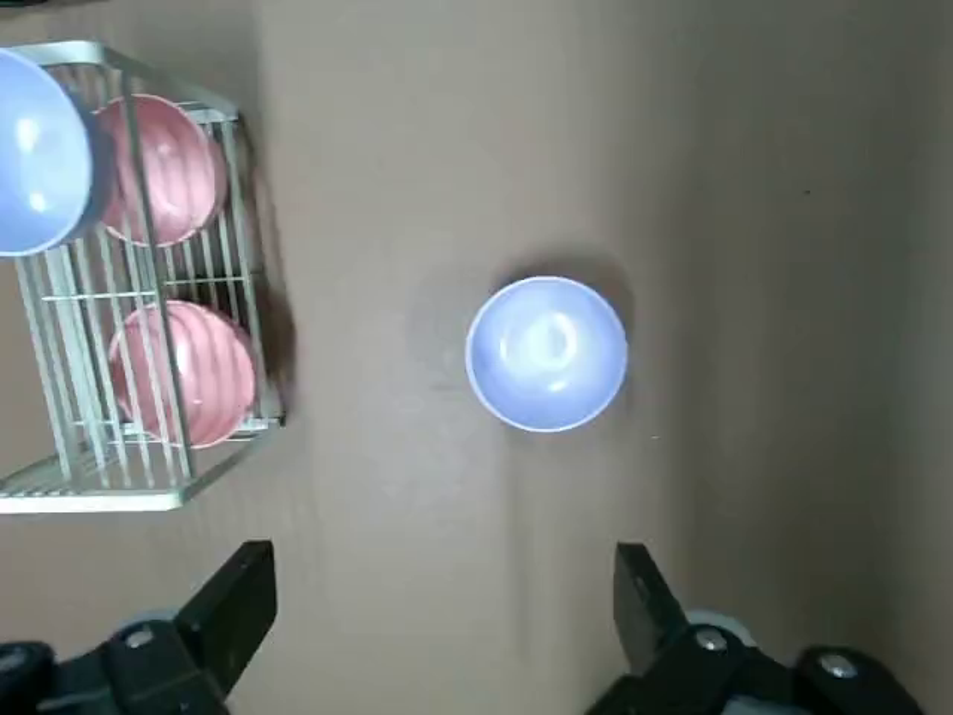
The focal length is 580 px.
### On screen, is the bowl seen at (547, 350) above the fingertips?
Yep.

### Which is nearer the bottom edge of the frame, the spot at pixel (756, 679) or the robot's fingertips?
The spot at pixel (756, 679).

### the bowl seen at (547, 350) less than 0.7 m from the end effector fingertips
Yep.

